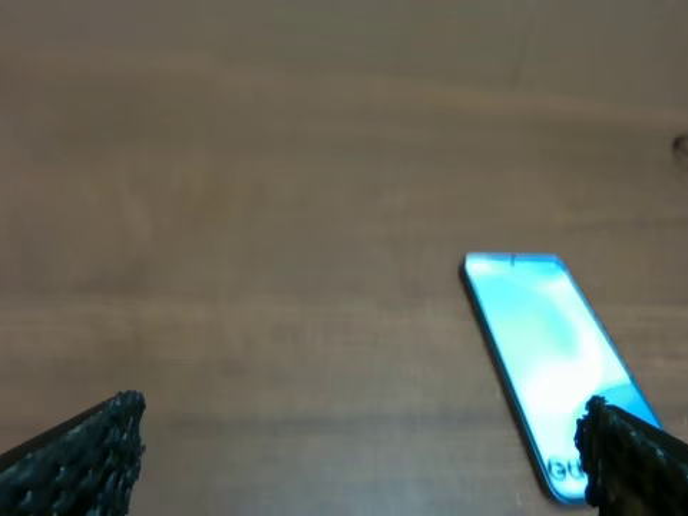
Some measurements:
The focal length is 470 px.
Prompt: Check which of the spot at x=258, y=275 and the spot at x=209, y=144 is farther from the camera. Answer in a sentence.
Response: Of the pair the spot at x=258, y=275 and the spot at x=209, y=144, the one farther out is the spot at x=209, y=144.

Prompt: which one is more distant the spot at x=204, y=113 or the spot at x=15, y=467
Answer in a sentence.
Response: Measured from the camera, the farther of the spot at x=204, y=113 and the spot at x=15, y=467 is the spot at x=204, y=113.

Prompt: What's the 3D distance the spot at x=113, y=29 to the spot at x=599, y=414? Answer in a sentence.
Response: The segment joining the spot at x=113, y=29 and the spot at x=599, y=414 has a length of 58.5 centimeters.

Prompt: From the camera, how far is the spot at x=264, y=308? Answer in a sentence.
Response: Looking through the camera, the spot at x=264, y=308 is about 26.9 centimeters away.

